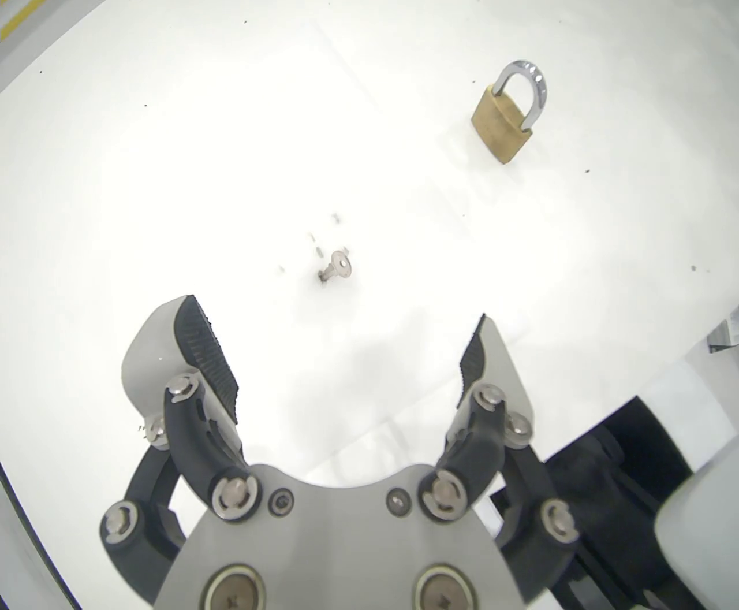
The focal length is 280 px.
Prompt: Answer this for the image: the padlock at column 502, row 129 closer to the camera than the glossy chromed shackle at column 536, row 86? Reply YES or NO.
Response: NO

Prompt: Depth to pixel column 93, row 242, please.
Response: 0.227m

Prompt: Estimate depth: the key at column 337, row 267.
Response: 0.212m

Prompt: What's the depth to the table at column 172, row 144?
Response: 0.226m

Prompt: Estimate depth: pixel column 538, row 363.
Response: 0.206m

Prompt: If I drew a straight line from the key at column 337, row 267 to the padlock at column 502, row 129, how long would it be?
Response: 0.153m

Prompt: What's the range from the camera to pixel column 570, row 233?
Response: 0.209m

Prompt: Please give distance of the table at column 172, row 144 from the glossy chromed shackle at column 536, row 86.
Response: 0.270m

